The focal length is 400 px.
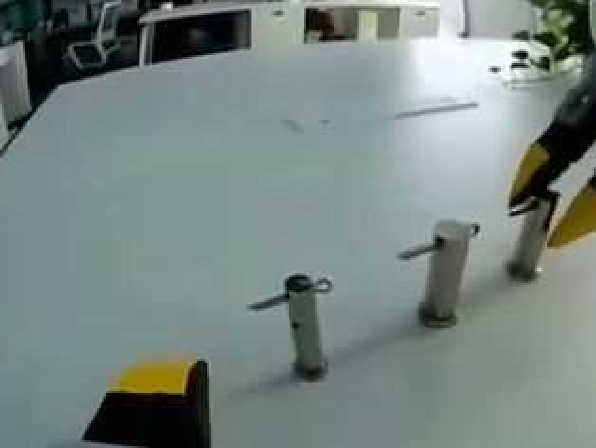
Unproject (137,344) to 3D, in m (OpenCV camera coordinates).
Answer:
(-0.102, 0.073, 0.227)

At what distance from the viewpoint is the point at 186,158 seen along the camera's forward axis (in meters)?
0.44

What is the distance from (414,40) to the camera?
1.10m

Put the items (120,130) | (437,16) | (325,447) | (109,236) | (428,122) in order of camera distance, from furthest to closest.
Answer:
(437,16)
(120,130)
(428,122)
(109,236)
(325,447)

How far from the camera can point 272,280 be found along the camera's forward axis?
0.27 metres

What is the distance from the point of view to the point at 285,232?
0.32 m

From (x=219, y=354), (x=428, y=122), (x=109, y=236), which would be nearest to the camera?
(x=219, y=354)

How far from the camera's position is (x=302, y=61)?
83.2 centimetres

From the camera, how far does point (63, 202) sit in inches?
14.73

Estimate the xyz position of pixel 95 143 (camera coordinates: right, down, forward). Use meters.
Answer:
(-0.286, -0.100, 0.498)

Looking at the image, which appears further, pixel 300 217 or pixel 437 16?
pixel 437 16

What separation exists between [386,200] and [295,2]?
9.031ft

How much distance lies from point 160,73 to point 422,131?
62.7 cm

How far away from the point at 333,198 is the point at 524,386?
0.22 metres

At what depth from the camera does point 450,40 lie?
1123 mm

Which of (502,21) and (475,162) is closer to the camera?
(475,162)

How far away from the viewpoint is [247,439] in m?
0.18

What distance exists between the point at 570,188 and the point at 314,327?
320mm

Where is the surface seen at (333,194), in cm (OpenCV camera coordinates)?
(3.1, -2.6, 35.8)

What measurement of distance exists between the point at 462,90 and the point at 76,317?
2.155ft

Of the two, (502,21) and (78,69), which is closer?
(502,21)

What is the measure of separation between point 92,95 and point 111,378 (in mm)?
690

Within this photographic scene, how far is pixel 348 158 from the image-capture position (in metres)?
0.42
